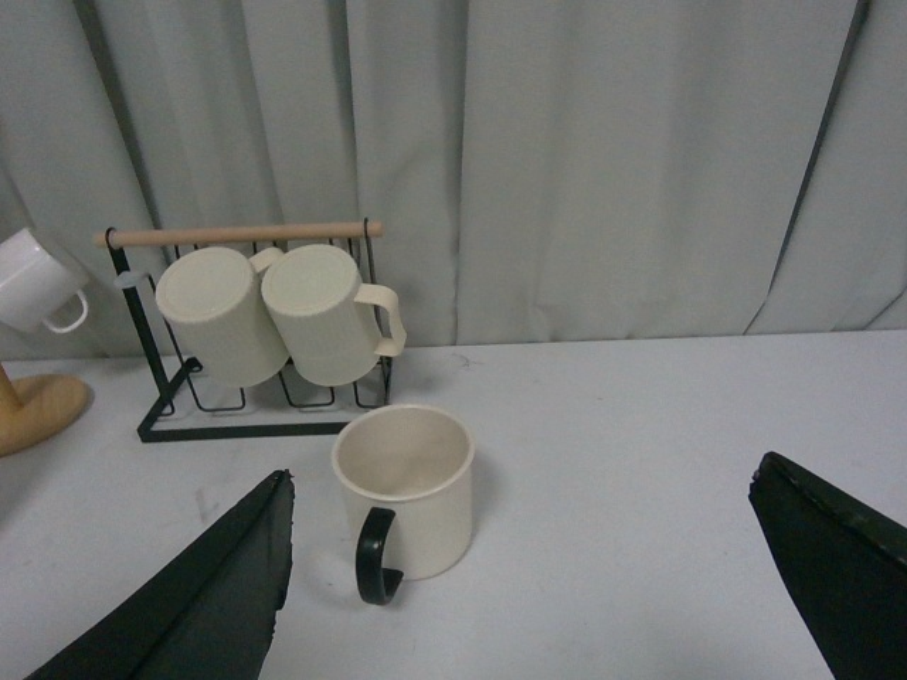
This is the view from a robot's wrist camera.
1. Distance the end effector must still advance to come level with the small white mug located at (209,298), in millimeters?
About 304 millimeters, forward only.
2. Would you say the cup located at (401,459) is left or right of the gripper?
I'd say left.
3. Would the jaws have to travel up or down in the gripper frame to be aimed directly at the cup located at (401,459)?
To aim directly at the cup located at (401,459), the end effector must shift, in its own frame, down.
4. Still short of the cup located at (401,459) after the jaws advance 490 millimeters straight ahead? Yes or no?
No.
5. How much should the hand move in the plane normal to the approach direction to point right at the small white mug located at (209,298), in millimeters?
Go 191 millimeters to the left and 108 millimeters down.
